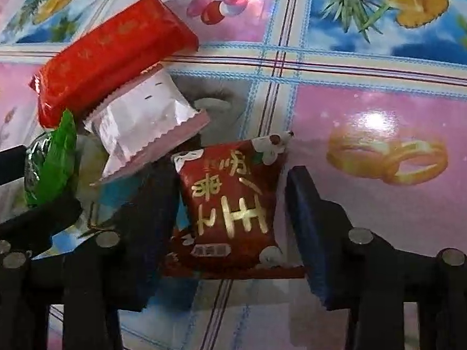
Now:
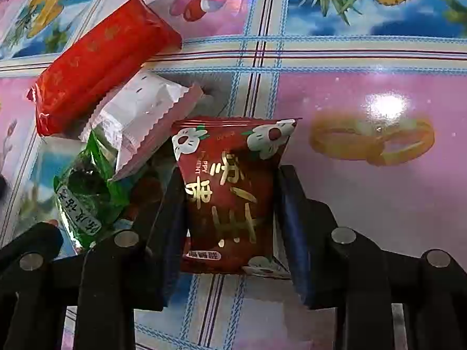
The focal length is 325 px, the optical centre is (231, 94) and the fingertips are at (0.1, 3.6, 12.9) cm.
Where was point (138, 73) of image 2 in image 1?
[151, 71]
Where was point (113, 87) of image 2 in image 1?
[123, 83]
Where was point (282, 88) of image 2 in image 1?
[300, 100]
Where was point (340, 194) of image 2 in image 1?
[355, 209]
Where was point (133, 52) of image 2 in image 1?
[148, 50]
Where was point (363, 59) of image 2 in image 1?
[382, 79]
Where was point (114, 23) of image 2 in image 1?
[129, 19]
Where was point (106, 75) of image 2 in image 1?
[117, 70]
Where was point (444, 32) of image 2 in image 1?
[461, 59]
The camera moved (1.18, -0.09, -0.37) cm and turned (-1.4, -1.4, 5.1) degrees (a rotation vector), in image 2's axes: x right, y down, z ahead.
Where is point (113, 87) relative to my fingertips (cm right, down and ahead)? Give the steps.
In image 1: (123, 83)
Lens distortion: too large to triangulate
Depth ≈ 17.3 cm
Right of the camera ≈ -6.6 cm
Down from the camera ≈ -0.4 cm
Offset = (right, down, depth) - fingertips = (-6.6, -0.4, 17.3) - (0.1, 3.6, 12.9) = (-6.7, -4.0, 4.4) cm
Between the fingers? no
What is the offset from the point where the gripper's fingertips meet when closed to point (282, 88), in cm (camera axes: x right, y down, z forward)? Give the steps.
In image 1: (300, 100)
Lens distortion: small
Without the rotation = (300, 100) rotated by (1.4, 1.4, -5.1) degrees = (308, 86)
Parallax in x = 308 - 282 = 26 px
Pixels from centre = 308 - 231 = 77 px
Depth = (focal length × move right - pixels from centre × move ahead) / parallax = (325 × 1.18 - 77 × (-0.37)) / 26 = (383.5 - (-28.49)) / 26 = 411.99 / 26 = 15.8 cm
Right of the camera = (x - centre x) × depth / focal length = (282 - 231) × 15.8 / 325 = 2.5 cm
Down from the camera = (y - centre y) × depth / focal length = (88 - 94) × 15.8 / 325 = -0.3 cm
Offset = (right, down, depth) - fingertips = (2.5, -0.3, 15.8) - (0.1, 3.6, 12.9) = (2.4, -3.9, 2.9) cm
Between the fingers? no
